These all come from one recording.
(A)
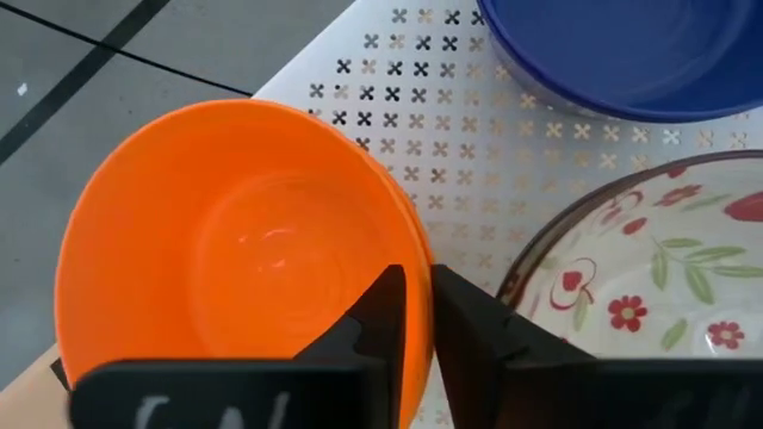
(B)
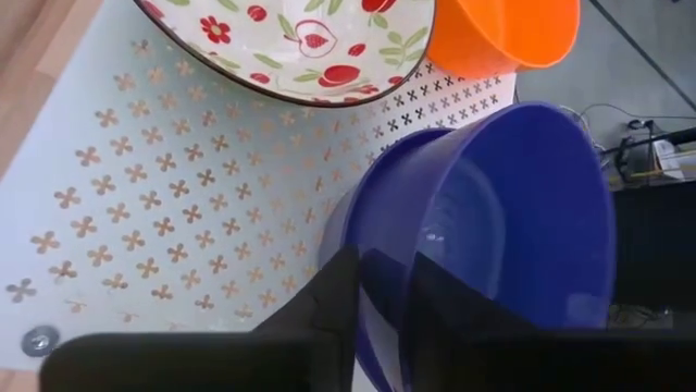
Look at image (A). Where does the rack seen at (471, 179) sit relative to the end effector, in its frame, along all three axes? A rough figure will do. To land the fingertips on the rack seen at (471, 179), translate the gripper 3 centimeters to the right, 2 centimeters up and 6 centimeters forward.
